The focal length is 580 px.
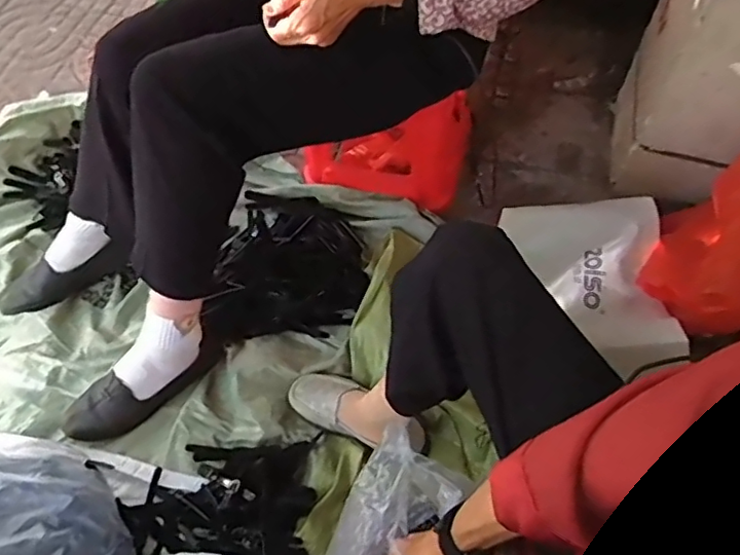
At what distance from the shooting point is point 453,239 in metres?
0.603

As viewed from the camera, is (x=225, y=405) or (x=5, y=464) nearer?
(x=5, y=464)

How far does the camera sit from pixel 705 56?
81.6 centimetres

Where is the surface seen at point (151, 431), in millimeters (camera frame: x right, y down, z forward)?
(-326, 230, 890)

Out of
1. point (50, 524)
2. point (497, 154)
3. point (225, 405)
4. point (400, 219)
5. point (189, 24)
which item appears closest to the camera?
point (50, 524)

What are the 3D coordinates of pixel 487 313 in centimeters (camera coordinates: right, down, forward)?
(11.5, 3.6, 56.7)

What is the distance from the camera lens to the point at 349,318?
979 millimetres

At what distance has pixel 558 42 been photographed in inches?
51.83

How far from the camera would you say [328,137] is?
0.806m

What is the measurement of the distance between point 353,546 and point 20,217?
0.905m

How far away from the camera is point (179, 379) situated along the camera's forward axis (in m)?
0.908

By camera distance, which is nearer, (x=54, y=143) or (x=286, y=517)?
(x=286, y=517)

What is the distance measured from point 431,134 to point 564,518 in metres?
0.825

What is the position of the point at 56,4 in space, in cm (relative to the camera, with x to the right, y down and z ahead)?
(-76.0, -66.2, 144.9)

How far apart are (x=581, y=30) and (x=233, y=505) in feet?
3.976

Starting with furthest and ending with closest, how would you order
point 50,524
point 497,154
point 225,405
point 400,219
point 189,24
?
point 497,154
point 400,219
point 225,405
point 189,24
point 50,524

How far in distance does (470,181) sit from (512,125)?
18.2 centimetres

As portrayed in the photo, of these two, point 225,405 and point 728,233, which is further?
point 225,405

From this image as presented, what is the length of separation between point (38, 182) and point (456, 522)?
1.043m

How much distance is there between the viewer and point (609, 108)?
1190mm

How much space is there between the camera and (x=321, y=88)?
762 millimetres

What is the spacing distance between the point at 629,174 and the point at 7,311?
1.096 m

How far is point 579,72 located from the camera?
4.417ft
